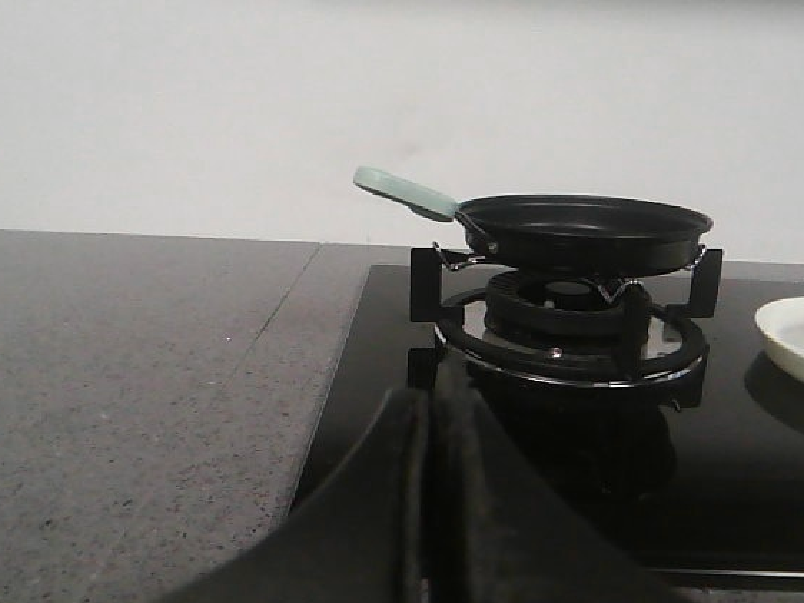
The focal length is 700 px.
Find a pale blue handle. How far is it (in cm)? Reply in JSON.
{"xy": [428, 202], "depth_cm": 39.8}
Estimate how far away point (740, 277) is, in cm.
69.2
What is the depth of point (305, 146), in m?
0.718
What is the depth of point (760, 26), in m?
0.686
